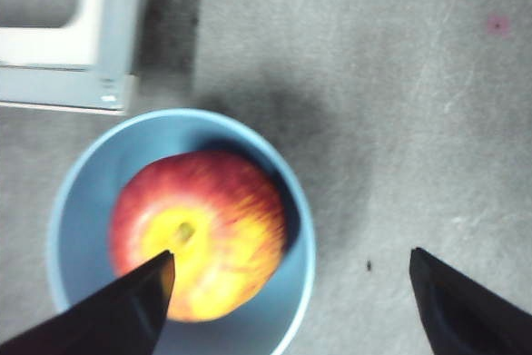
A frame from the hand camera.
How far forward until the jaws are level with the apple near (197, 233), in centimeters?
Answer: Around 3.5 cm
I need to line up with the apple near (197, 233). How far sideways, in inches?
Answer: 1.5 in left
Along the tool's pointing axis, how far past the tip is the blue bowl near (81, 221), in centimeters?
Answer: Around 6.5 cm
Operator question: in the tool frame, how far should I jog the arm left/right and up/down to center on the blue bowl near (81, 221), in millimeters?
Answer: 99 mm left and 22 mm down
